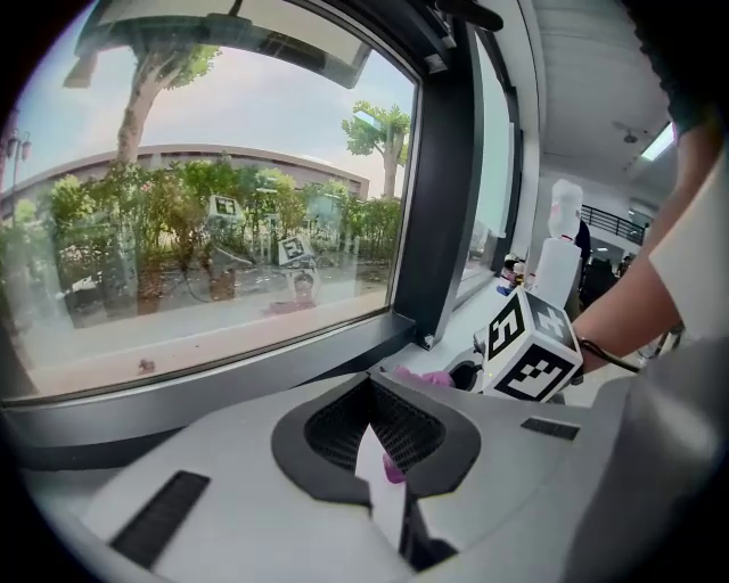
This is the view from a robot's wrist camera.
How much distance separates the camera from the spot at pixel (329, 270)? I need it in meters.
I'd estimate 0.288 meters.
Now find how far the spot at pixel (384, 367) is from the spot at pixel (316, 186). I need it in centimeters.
I'd say 32.0 centimeters.
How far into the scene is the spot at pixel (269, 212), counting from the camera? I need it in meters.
Maybe 0.195 meters.
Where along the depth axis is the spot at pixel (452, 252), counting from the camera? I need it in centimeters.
The depth is 28.9 centimeters.
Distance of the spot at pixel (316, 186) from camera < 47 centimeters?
Yes
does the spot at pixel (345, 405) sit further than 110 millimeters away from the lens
No
